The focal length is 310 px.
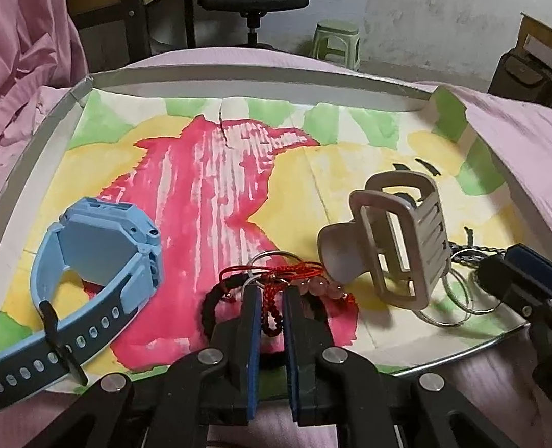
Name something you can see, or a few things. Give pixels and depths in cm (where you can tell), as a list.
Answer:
- blue watch [97, 262]: 12.1 cm
- red bead strand [272, 316]
- black bead bracelet [214, 304]
- shallow tray [20, 186]: 14.2 cm

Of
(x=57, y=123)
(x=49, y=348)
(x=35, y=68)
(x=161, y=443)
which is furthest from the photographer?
(x=35, y=68)

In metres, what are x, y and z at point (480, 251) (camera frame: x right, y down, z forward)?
(0.139, 0.020, 0.180)

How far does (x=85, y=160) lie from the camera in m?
0.192

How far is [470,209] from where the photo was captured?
0.210m

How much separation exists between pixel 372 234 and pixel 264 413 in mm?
91

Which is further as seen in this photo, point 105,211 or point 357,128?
point 357,128

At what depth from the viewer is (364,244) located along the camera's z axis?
141 millimetres

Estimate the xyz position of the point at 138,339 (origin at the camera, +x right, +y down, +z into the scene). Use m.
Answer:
(-0.058, 0.049, 0.118)

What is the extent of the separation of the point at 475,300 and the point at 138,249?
0.178 meters

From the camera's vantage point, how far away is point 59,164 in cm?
18.5

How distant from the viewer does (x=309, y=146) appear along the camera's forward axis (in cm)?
23.3

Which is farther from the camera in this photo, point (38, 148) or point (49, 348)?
point (38, 148)

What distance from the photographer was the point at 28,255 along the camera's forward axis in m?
0.137

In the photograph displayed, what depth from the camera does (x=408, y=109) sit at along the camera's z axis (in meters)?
0.293

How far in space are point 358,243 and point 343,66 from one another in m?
1.777

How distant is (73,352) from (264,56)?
396 mm

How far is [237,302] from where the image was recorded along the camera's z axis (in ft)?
0.460
